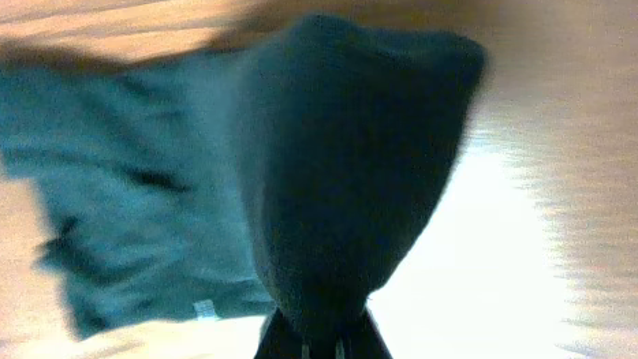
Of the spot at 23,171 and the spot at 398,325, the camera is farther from the spot at 23,171.
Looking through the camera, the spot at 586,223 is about 19.5 centimetres away.
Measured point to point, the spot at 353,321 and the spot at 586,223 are 16.2 centimetres apart.
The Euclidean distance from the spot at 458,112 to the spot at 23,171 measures 27.4 centimetres.
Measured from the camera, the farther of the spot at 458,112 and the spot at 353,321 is the spot at 458,112.
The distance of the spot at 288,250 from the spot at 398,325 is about 16.9 centimetres.
